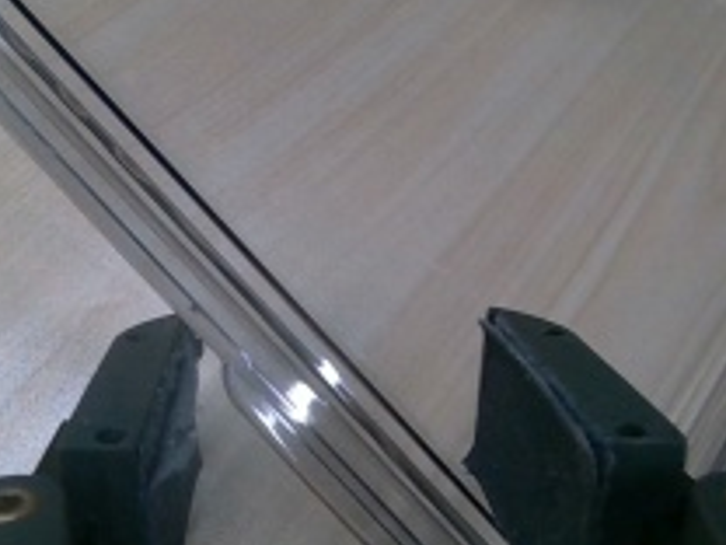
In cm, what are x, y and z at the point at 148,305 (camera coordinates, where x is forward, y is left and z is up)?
(12.5, 3.7, -0.6)

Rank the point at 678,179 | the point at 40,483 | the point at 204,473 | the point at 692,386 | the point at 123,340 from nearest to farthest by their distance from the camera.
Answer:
the point at 40,483
the point at 123,340
the point at 204,473
the point at 692,386
the point at 678,179

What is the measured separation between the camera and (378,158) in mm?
153

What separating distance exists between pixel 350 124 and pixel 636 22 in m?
0.081

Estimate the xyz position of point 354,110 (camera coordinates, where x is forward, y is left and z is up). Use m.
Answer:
(0.157, 0.002, 0.033)

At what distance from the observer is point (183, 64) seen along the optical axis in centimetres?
15.1

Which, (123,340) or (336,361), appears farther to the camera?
(336,361)

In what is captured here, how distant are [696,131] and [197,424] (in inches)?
5.11

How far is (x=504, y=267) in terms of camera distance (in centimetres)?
14.9

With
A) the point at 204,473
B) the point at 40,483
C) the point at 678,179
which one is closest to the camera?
the point at 40,483

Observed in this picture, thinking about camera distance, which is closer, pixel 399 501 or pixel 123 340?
pixel 123 340

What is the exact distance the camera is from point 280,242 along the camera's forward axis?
138 millimetres

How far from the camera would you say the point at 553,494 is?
0.267 ft

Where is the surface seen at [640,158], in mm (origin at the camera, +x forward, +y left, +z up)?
(171, -58, 24)

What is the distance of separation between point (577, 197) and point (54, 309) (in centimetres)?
10.5

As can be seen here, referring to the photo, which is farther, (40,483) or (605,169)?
(605,169)

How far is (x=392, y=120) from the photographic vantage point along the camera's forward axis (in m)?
0.159

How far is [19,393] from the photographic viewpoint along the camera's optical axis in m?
0.112

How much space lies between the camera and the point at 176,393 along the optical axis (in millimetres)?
85

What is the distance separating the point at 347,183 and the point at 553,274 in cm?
4.3

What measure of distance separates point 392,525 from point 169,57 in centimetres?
9.9

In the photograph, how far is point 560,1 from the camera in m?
0.189

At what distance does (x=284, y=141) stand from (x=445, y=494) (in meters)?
0.072
